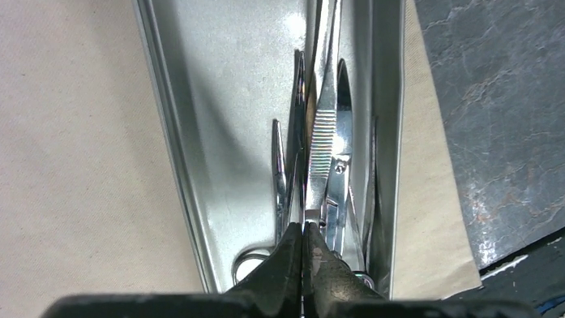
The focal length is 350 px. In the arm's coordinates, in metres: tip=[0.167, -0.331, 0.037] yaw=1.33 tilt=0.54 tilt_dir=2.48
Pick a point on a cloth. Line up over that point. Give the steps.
Cloth: pixel (73, 228)
Spot straight below the gripper: (292, 209)
Offset right in the image: about -0.097 m
Offset up in the image: about 0.000 m
Image right, in the arm's axes = (cos(yaw), sin(yaw)) = (cos(1.33), sin(1.33)) = (0.238, 0.971)
Image up, in the arm's axes = (-sin(yaw), cos(yaw)) = (-0.971, 0.238)
Move = offset right * image right + offset up * image up = -0.097 * (0.238, 0.971) + 0.000 * (-0.971, 0.238) = (-0.023, -0.094) m
New position = tip + move = (0.167, -0.331) + (-0.023, -0.094) = (0.144, -0.425) m
Length of the move = sqrt((-0.023)^2 + (-0.094)^2) = 0.097 m
Lined up before the move (within 0.02 m)? 0.097 >= 0.02, so no
